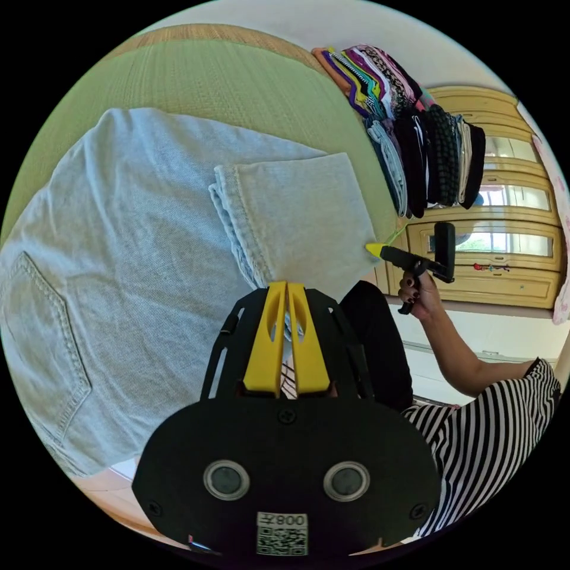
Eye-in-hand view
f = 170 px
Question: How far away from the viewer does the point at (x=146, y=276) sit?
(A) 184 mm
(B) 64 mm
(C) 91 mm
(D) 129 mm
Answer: (D) 129 mm

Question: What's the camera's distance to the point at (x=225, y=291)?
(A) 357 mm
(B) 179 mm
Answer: (B) 179 mm

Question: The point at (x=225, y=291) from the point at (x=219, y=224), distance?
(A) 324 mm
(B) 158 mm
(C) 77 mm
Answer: (C) 77 mm

